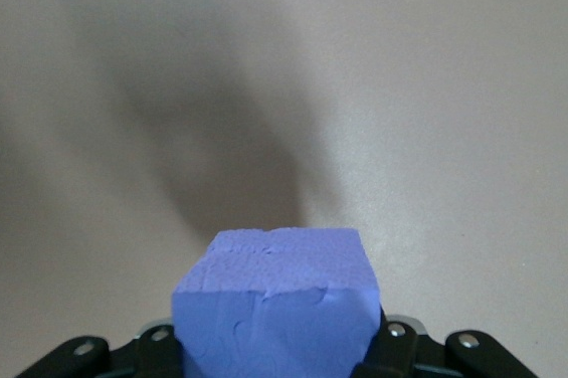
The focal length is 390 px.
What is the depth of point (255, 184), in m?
0.238
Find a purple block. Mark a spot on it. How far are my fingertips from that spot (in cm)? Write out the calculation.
Where the fingertips would meet: pixel (288, 292), depth ≈ 16.4 cm
Purple block: pixel (276, 310), depth ≈ 10.9 cm
Forward = object depth − fingertip depth = 10.9 − 16.4 = -5.5 cm
Right of the fingertips ≈ 0.0 cm
Down from the fingertips ≈ -1.5 cm
Distance = √(forward² + right² + down²) = √((-5.5)² + 0.0² + (-1.5)²) = 5.7 cm
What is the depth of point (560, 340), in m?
0.257
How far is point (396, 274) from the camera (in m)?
0.247
